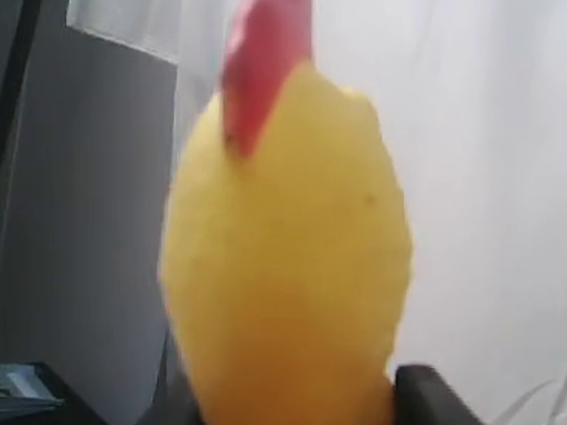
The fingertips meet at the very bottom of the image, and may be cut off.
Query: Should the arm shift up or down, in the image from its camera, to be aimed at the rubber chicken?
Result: up
